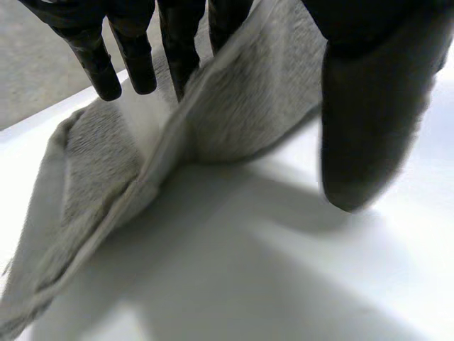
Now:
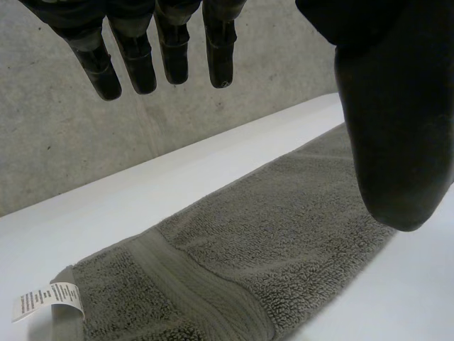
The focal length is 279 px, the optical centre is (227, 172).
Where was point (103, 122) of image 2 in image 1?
[23, 43]
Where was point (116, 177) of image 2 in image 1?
[55, 107]
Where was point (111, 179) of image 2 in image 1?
[50, 110]
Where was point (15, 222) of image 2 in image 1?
out of view
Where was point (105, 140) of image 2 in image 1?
[32, 66]
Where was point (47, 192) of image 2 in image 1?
out of view
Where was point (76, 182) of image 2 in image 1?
[12, 119]
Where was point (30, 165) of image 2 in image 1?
out of view
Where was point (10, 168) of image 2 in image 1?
out of view
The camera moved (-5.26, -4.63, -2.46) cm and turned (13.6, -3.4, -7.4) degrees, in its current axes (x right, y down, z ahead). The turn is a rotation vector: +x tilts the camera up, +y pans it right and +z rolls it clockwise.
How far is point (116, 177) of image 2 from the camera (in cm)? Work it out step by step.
In image 1: (55, 107)
Lens distortion: small
Without the rotation = (55, 107) rotated by (-13.6, 3.4, 7.4) degrees = (87, 156)
Disparity in x = 87 - 116 = -29 px
Pixels from centre = 87 - 227 = -140 px
Depth = (focal length × move right - pixels from centre × move ahead) / disparity = (279 × (-5.26) - (-140) × (-2.46)) / (-29) = (-1467.54 - 344.4) / (-29) = -1811.94 / (-29) = 62.5 cm
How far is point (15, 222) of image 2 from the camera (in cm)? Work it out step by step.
In image 1: out of view, so can't triangulate
Estimated depth ≈ 50.3 cm
